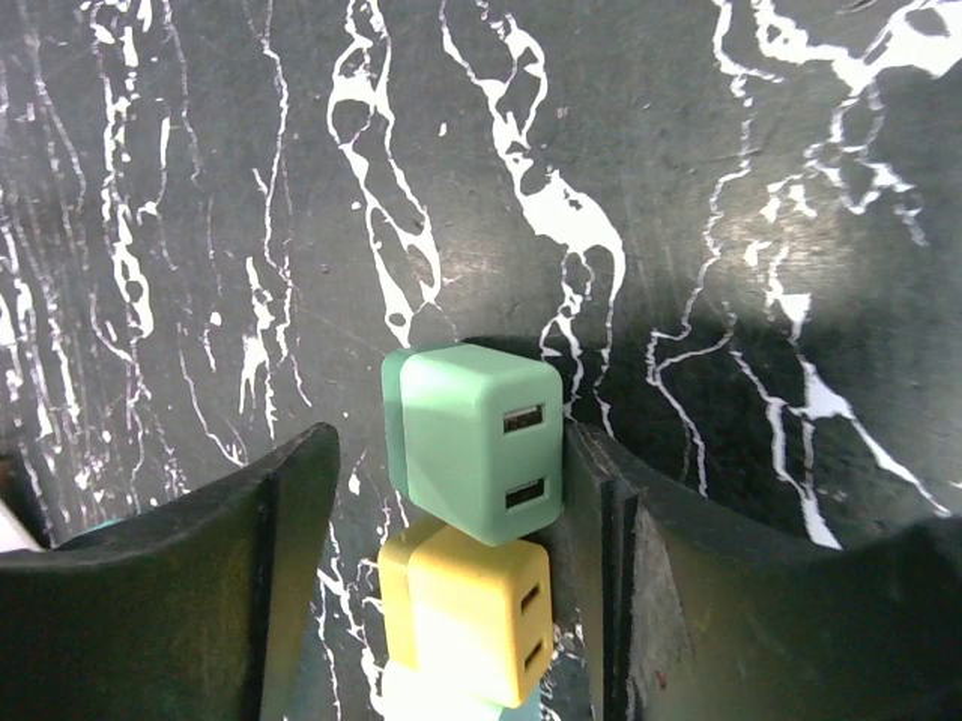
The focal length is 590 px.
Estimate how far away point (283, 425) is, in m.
0.227
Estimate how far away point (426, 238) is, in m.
0.171
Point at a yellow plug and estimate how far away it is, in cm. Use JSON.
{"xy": [478, 597], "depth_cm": 15.3}
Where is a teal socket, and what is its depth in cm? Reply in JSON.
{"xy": [472, 412], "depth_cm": 12.8}
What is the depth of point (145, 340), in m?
0.272
